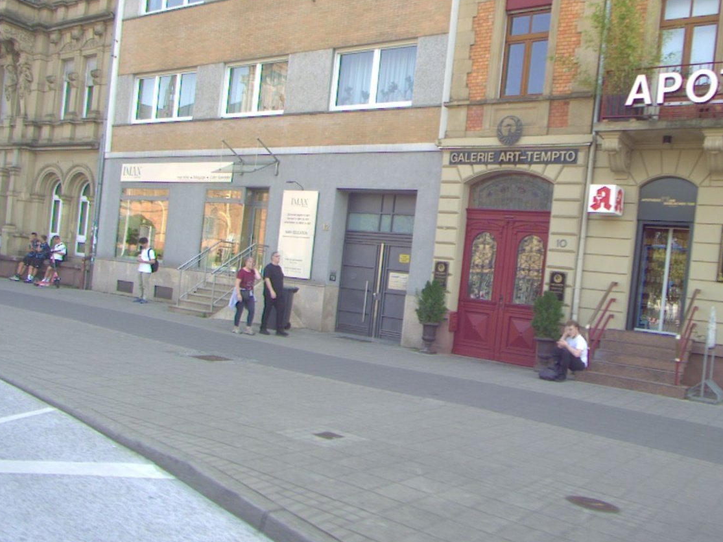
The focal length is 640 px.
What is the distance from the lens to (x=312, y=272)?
666 inches

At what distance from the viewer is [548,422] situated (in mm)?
7219

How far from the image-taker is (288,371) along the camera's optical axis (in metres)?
9.69

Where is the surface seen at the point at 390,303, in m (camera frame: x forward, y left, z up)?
(16.01, -0.75, -0.77)

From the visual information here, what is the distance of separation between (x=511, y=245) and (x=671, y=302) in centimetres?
408

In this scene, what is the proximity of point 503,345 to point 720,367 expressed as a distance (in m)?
4.45

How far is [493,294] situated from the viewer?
13741 millimetres

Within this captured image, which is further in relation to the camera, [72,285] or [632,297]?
[72,285]

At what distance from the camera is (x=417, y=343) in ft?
48.2

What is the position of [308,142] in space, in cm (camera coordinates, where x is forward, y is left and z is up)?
(1737, 133, 323)

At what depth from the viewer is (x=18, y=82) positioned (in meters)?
26.5

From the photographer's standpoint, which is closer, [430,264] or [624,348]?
[624,348]

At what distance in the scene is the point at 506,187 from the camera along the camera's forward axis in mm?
13758

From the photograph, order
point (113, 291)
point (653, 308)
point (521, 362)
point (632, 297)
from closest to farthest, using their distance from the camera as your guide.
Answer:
point (632, 297) < point (521, 362) < point (653, 308) < point (113, 291)

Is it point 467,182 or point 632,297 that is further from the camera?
point 467,182

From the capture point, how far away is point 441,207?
14.3 m

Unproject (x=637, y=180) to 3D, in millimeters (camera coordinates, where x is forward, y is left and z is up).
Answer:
(11774, -5304, 1686)

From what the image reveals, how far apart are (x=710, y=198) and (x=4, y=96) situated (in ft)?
84.7

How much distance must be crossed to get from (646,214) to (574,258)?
159 cm

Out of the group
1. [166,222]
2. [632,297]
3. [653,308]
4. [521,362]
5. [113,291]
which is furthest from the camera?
[166,222]

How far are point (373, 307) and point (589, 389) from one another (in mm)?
7124

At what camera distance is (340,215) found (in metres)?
16.9

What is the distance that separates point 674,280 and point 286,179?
10.3 m
